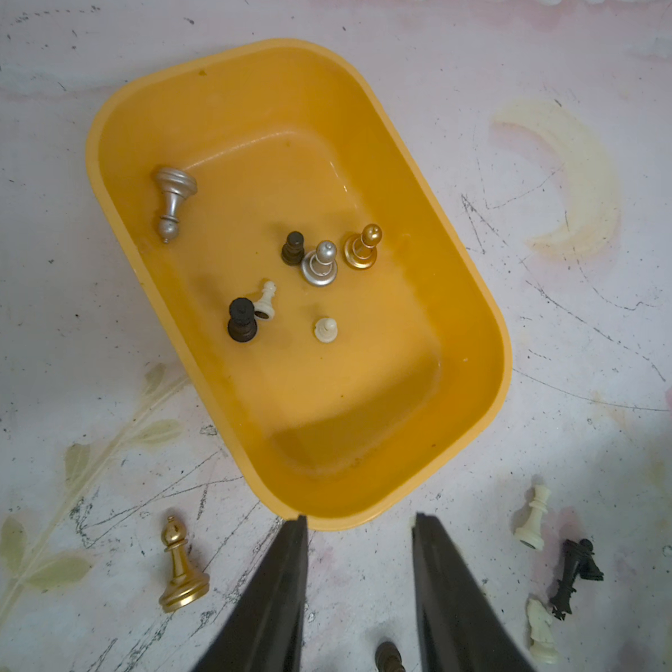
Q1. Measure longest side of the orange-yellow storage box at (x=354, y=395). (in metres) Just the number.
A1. 0.244

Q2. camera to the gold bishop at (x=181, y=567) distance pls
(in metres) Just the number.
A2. 0.204

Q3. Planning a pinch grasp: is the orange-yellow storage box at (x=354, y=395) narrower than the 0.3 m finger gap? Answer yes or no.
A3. Yes.

